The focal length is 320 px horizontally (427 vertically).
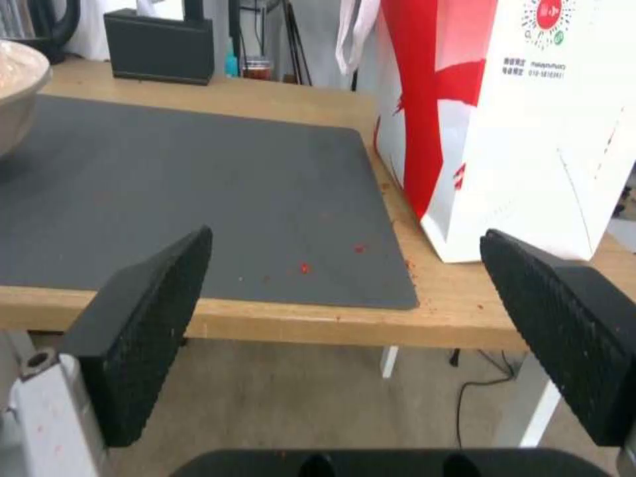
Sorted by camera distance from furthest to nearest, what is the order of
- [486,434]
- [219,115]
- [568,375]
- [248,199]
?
1. [486,434]
2. [219,115]
3. [248,199]
4. [568,375]

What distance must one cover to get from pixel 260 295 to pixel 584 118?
1.060ft

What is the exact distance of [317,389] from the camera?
123.6 centimetres

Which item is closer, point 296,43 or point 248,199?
point 248,199

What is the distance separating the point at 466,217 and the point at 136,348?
322 mm

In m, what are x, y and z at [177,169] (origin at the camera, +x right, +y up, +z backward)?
(-0.189, 0.069, -0.432)

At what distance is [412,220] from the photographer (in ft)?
1.342

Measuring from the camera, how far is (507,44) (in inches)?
10.75

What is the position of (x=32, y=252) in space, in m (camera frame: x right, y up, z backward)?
(-0.259, -0.009, -0.290)

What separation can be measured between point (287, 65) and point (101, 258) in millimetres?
2881

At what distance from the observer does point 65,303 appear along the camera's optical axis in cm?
26.0

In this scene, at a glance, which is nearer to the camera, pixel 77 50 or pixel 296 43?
pixel 77 50

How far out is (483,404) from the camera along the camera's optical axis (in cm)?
129.1

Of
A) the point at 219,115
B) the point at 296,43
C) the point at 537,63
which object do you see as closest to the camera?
the point at 537,63

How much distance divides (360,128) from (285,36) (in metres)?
2.481

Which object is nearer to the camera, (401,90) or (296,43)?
(401,90)

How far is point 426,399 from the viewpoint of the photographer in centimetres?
127.1

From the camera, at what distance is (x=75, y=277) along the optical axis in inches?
10.91

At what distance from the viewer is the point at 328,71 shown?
2.966 metres

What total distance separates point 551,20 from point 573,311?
0.892 feet

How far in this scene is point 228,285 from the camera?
0.955 ft

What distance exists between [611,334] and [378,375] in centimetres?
131.6

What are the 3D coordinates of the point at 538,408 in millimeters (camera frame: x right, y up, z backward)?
(360, -208, -523)
